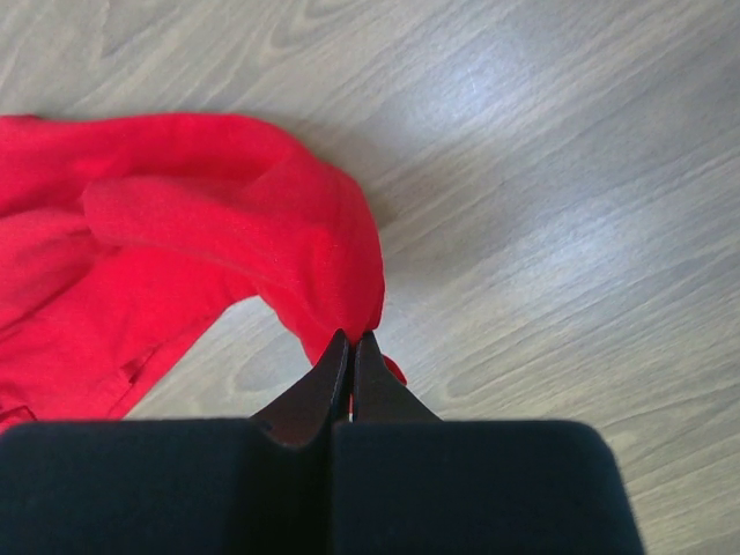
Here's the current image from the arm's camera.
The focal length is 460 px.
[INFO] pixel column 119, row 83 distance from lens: 25.2 cm
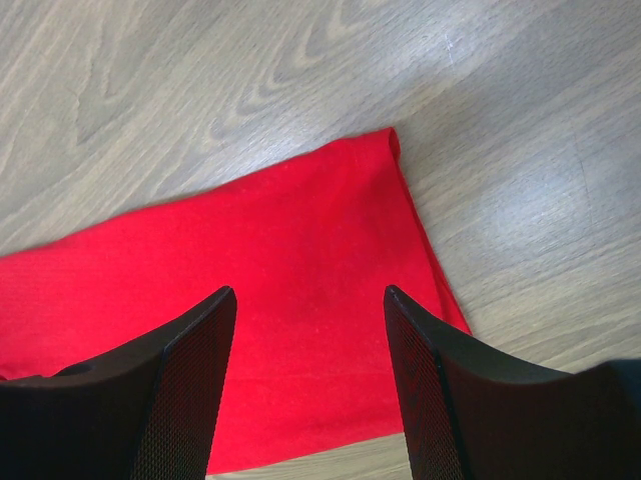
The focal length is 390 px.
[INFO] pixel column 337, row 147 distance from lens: 21.2 cm
